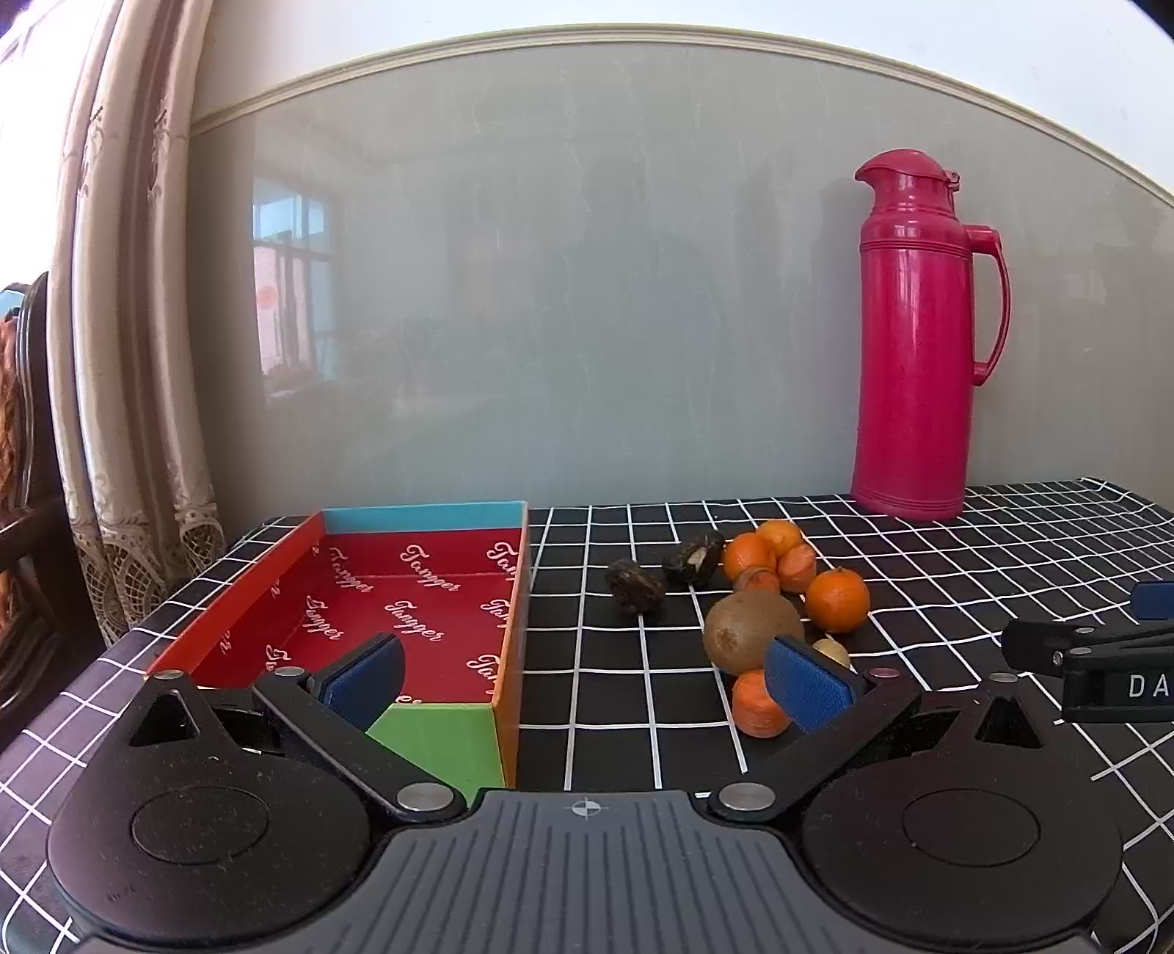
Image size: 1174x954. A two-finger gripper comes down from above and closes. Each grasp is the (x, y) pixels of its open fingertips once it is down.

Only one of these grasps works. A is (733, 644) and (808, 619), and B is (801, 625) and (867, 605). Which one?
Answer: B

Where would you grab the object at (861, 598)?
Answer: [[791, 606], [879, 625]]

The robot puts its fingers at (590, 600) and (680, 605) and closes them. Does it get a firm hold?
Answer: Yes

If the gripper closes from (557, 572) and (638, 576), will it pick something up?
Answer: No

